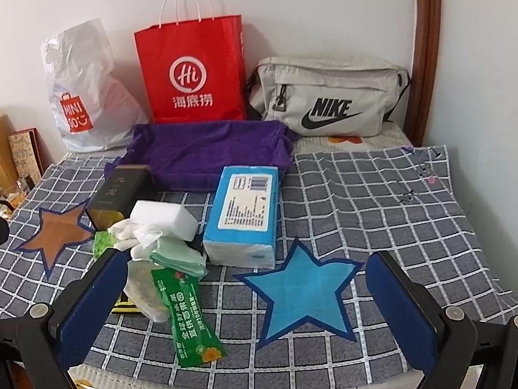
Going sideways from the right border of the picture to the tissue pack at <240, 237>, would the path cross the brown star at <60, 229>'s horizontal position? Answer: no
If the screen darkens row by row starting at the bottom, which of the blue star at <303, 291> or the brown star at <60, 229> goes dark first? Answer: the blue star
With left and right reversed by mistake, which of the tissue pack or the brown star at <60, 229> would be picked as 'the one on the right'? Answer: the brown star
